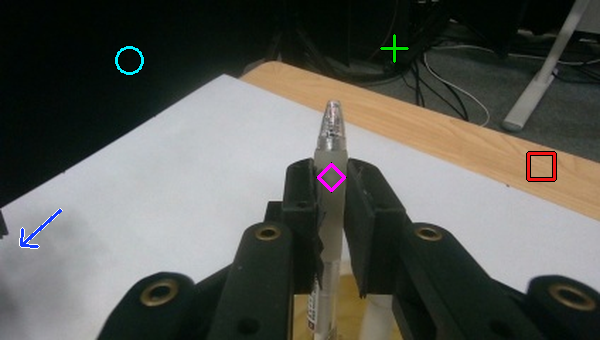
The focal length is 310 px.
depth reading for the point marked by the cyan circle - 28.5 inches
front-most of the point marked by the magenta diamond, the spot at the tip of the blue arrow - the point marked by the magenta diamond
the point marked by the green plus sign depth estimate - 56.7 inches
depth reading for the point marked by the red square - 12.2 inches
